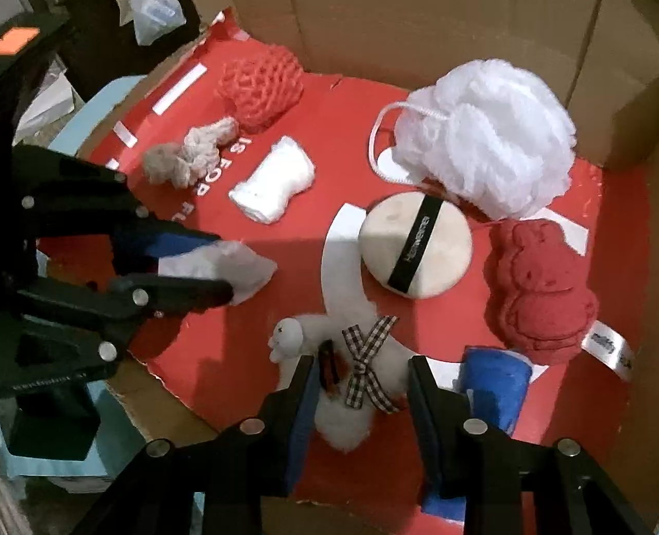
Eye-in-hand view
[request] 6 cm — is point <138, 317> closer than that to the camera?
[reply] No
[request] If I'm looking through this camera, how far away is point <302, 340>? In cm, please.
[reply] Around 13.1 cm.
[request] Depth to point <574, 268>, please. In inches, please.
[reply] Looks like 4.1 in.
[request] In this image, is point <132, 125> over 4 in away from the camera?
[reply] Yes
